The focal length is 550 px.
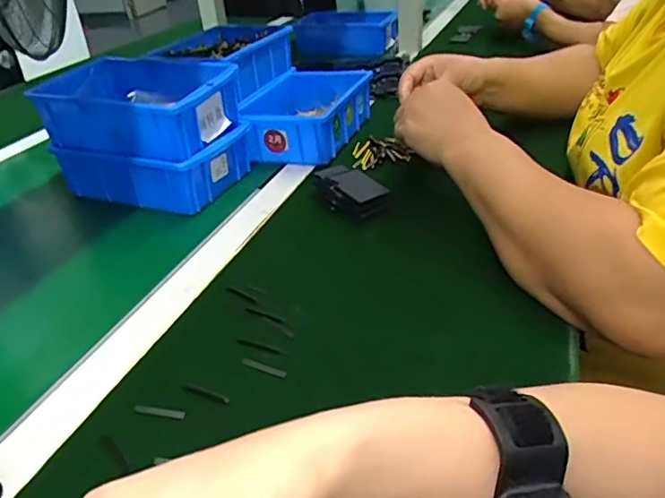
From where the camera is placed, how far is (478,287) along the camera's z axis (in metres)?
0.499

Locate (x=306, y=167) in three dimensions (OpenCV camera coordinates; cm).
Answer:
(-3.4, -10.3, 70.2)

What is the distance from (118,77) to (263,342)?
454 mm

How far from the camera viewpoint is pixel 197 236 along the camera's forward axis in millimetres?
705

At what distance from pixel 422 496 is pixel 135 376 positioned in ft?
0.801

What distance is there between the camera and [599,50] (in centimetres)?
93.5

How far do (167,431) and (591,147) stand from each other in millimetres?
461

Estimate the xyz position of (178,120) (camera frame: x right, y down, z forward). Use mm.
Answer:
(-153, -128, 551)

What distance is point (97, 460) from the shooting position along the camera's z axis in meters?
0.331

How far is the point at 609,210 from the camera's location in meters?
0.406

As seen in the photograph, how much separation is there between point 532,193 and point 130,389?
0.339 meters

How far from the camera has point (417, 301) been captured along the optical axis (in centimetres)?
54.2

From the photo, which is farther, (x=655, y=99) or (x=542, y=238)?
(x=655, y=99)

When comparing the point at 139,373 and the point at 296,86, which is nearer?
the point at 139,373

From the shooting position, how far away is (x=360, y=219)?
0.565 meters

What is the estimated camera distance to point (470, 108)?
56.0cm

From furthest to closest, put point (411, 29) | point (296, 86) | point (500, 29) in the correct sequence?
point (500, 29)
point (411, 29)
point (296, 86)

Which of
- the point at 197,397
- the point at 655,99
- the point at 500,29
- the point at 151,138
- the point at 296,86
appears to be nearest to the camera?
the point at 197,397

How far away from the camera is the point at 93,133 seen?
0.599 metres

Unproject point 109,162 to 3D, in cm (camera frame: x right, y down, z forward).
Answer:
(-24.9, -9.7, 61.8)

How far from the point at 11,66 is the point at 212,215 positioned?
3.323 ft

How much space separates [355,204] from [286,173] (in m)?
0.137
